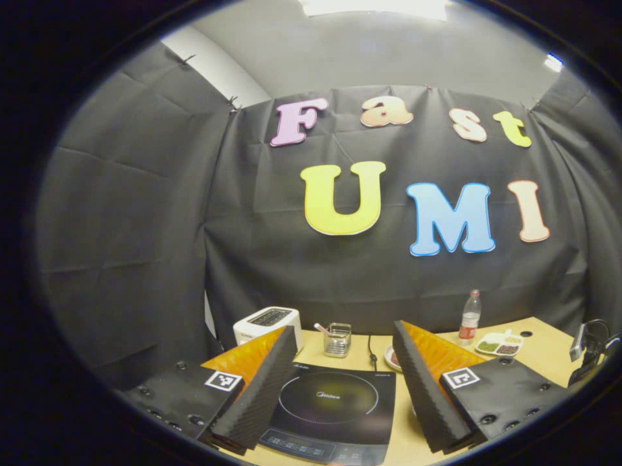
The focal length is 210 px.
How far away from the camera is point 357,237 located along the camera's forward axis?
782mm

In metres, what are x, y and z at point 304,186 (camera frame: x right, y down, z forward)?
(-0.030, -0.226, 0.861)

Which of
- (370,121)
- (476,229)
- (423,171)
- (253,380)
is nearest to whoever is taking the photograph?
(253,380)

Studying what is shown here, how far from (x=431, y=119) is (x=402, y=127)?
0.185 meters

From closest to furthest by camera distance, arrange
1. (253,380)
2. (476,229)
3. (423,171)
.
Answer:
1. (253,380)
2. (476,229)
3. (423,171)

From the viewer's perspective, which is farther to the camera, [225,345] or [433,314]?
[225,345]

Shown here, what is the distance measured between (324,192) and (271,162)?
1.118ft

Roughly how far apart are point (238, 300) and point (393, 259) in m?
0.721

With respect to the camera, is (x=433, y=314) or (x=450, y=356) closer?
(x=450, y=356)

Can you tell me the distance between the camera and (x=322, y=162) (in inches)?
34.04

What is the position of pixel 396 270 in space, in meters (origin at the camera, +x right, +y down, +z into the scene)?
(0.322, 0.161, 0.723)

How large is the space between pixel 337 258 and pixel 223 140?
1.006 metres

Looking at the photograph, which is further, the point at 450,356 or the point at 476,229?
the point at 476,229

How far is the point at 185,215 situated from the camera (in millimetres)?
845

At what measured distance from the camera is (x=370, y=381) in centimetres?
34.6

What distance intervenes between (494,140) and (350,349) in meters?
1.277

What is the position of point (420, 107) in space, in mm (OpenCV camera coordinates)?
(536, -760, 777)

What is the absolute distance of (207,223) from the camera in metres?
0.951

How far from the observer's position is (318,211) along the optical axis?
0.825 m

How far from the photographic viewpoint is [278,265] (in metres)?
0.848

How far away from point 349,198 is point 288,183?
0.281m

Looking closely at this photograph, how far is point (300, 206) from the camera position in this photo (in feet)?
2.787

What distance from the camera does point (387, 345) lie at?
2.008ft
